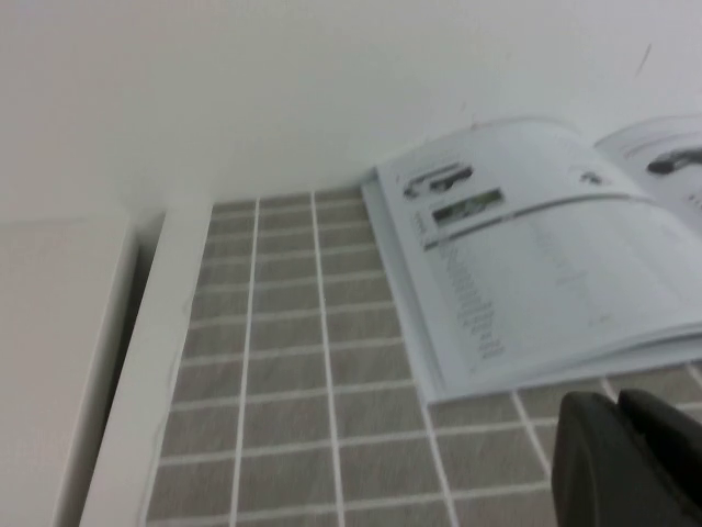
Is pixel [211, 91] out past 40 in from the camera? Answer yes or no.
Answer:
no
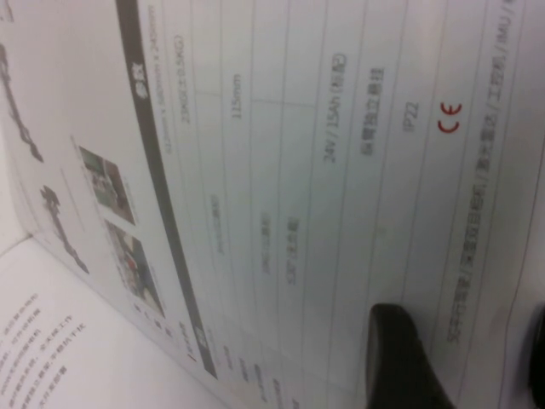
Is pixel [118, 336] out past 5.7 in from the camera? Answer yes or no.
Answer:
yes
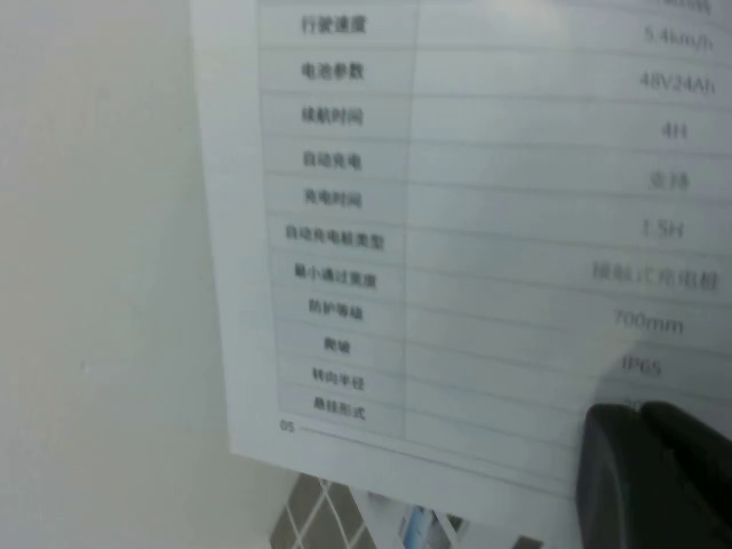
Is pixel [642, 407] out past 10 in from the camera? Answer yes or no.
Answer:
no
